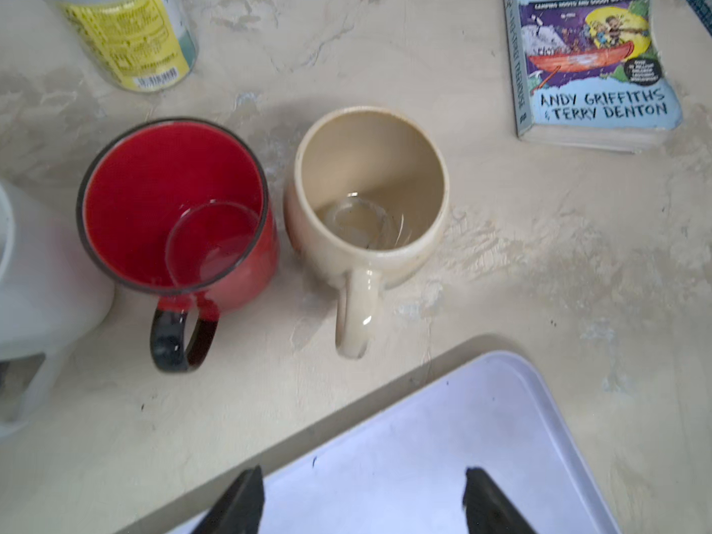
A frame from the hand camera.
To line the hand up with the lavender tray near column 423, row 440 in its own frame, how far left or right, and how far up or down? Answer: It's 42mm right and 119mm down.
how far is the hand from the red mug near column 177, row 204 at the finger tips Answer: 205mm from the fingertips.
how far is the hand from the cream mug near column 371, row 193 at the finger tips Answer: 193mm from the fingertips.
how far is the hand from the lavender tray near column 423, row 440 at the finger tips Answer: 157mm from the fingertips.
